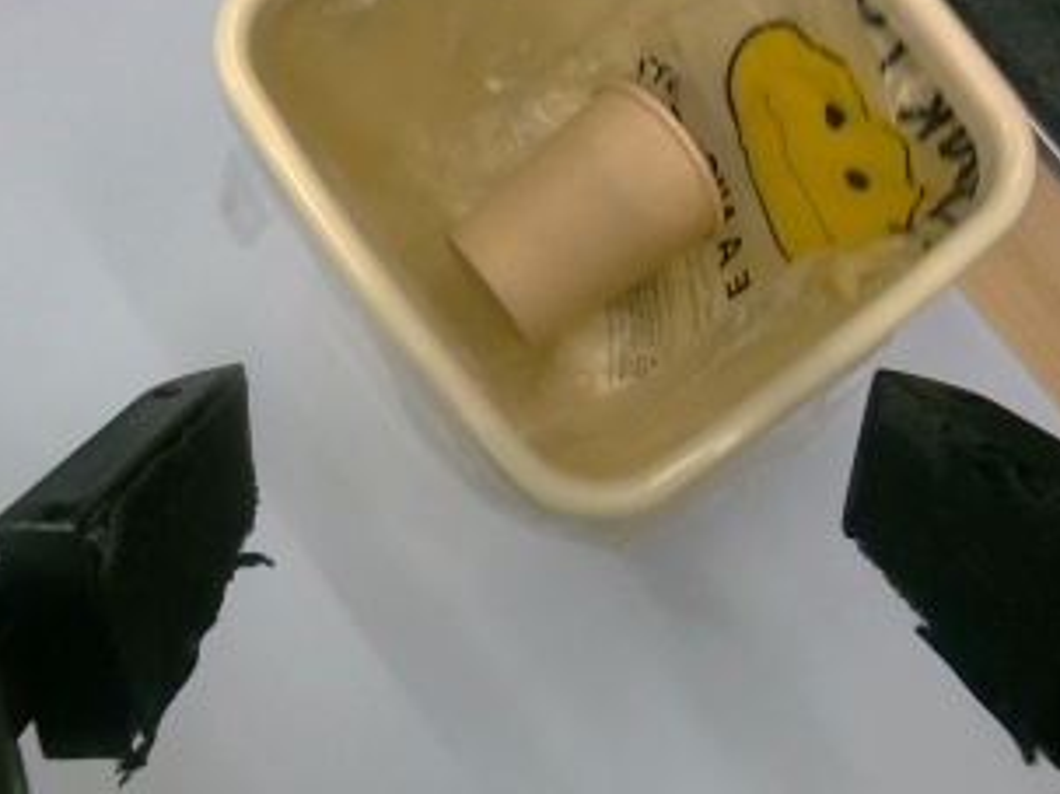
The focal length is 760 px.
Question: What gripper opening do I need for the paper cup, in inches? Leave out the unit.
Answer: 3.3

